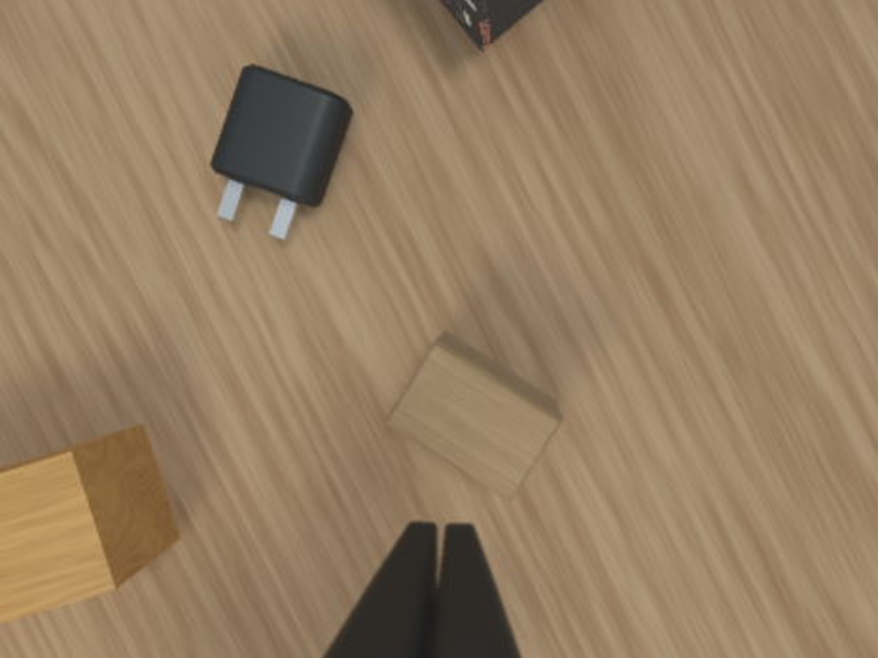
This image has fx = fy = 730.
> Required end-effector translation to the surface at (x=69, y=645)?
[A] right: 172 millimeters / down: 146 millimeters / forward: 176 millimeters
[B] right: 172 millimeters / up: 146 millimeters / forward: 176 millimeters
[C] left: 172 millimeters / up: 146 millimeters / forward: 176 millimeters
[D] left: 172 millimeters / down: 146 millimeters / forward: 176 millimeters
D
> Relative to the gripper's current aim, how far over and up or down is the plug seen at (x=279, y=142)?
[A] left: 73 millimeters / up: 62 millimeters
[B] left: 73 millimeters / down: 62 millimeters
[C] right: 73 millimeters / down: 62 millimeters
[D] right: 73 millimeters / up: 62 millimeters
A
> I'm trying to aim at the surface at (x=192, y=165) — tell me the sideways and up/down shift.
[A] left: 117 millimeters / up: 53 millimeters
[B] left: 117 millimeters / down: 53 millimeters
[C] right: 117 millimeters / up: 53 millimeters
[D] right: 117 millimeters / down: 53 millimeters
A
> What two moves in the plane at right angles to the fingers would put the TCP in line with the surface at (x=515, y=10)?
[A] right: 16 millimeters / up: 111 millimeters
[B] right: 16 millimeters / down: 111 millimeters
A
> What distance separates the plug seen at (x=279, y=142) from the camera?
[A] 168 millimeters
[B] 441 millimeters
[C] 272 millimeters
C
